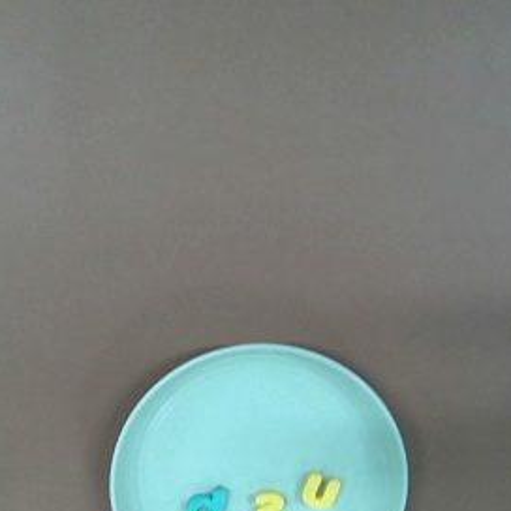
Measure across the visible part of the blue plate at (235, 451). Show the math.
True size ≈ 19.6 cm
Opposite edges: (111, 482), (406, 482)
Apparent size = 406 − 111 = 295 px
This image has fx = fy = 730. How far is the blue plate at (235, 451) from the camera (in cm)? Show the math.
Distance from the camera = focal length × true size ÷ apparent size = 730 × 19.6 ÷ 295 = 48.5 cm
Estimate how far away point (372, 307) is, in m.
0.480
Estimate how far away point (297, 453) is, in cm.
50.0
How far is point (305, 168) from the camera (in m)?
0.458
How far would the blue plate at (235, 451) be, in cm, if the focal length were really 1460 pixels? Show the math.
Distance from the camera = focal length × true size ÷ apparent size = 1460 × 19.6 ÷ 295 = 97.0 cm
